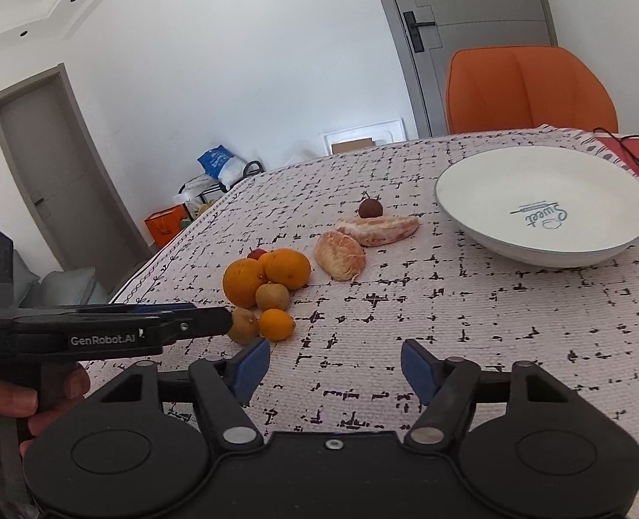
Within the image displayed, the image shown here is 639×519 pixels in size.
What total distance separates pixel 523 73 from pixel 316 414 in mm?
887

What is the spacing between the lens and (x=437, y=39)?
4.147 ft

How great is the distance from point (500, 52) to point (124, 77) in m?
2.47

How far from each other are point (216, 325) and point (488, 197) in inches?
10.61

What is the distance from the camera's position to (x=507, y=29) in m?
1.09

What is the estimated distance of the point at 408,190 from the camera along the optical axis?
1.177ft

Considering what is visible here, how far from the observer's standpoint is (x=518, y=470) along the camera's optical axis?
38 millimetres

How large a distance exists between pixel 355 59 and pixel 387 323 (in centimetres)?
169.6

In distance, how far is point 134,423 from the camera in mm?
54

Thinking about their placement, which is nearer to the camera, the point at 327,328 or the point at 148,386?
the point at 148,386

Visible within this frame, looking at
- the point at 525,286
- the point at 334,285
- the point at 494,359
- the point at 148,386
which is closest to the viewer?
the point at 148,386

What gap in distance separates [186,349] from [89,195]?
8.760ft

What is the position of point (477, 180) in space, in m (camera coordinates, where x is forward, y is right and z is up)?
(0.292, 0.161, 0.083)

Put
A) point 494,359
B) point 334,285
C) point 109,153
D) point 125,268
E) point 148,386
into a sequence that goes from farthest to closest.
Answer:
1. point 125,268
2. point 109,153
3. point 334,285
4. point 494,359
5. point 148,386

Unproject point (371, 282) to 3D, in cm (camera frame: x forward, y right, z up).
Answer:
(25.4, 4.2, -1.9)

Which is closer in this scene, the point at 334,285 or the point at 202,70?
the point at 334,285

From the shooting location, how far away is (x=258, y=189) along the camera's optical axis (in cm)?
57.0

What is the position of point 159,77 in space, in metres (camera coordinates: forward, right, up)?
(1.785, -1.147, 1.285)

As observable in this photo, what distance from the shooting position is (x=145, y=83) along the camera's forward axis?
182.4 cm

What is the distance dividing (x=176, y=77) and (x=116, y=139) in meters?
0.90

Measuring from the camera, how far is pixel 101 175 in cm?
220.7

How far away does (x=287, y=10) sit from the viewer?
1373mm
